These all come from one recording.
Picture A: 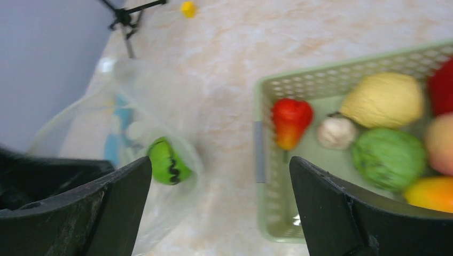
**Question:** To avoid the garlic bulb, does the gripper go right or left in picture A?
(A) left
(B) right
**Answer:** (A)

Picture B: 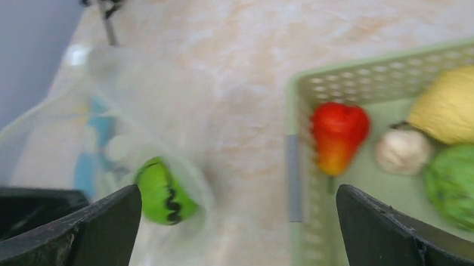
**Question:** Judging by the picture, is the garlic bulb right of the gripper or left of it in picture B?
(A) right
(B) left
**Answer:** (A)

